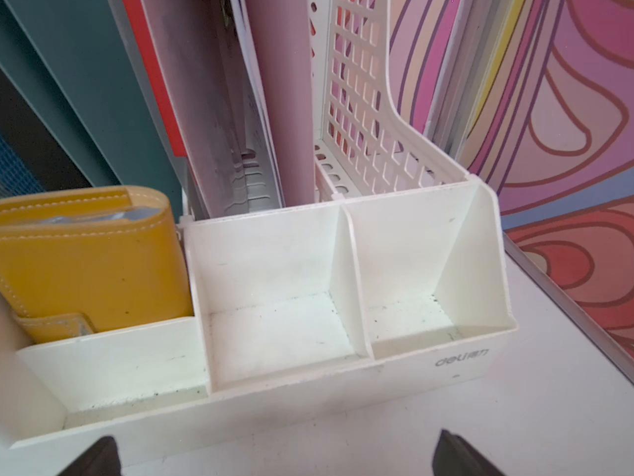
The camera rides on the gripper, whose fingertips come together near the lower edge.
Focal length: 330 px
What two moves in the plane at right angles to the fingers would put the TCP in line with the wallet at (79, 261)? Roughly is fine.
Left 8 cm, then up 3 cm
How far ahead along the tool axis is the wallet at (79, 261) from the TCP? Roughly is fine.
6 cm
